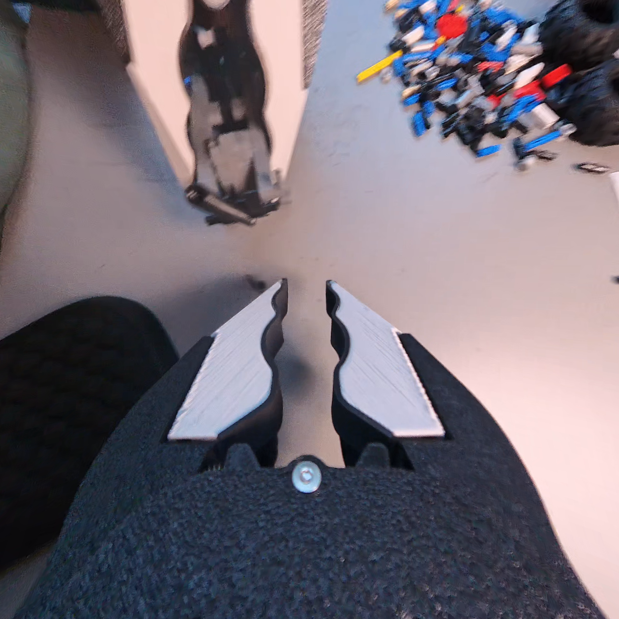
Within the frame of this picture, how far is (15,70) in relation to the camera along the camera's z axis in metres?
0.22

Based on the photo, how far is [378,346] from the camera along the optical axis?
0.09 meters

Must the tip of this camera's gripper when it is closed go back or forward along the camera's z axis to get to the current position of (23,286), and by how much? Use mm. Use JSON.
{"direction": "forward", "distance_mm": 45}

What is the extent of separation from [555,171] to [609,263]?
7.4cm

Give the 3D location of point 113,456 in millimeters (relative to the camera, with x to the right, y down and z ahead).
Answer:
(-44, 33, 58)

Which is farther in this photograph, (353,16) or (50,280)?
(353,16)

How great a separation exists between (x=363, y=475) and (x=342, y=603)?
0.059 feet

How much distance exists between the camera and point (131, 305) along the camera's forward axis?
17.8cm

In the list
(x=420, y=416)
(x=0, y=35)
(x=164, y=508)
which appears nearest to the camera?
(x=164, y=508)

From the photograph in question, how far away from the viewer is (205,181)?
0.14 meters

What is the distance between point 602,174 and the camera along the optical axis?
0.19 metres

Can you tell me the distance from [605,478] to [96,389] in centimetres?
31.1

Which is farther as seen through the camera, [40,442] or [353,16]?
[353,16]

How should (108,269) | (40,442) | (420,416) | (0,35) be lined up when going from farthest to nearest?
(0,35) → (108,269) → (40,442) → (420,416)

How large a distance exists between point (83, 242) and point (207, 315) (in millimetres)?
117

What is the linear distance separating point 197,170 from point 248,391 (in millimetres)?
135

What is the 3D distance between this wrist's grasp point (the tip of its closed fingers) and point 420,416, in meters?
0.10

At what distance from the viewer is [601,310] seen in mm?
170

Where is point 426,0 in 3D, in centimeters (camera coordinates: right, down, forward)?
(9.7, -25.8, 21.6)

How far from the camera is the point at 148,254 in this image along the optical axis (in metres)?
0.20

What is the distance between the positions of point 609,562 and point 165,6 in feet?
1.17

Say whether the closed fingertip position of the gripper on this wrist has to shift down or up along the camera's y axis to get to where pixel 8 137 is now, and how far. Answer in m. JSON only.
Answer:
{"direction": "up", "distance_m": 0.124}

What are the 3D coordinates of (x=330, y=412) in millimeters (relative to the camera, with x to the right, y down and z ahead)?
(14, 67, 169)

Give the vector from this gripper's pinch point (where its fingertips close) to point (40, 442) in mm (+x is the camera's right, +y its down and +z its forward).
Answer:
(-162, 95, 4)

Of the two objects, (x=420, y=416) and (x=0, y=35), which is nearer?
(x=420, y=416)

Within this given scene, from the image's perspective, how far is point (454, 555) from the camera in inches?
1.65

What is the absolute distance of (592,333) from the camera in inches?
6.62
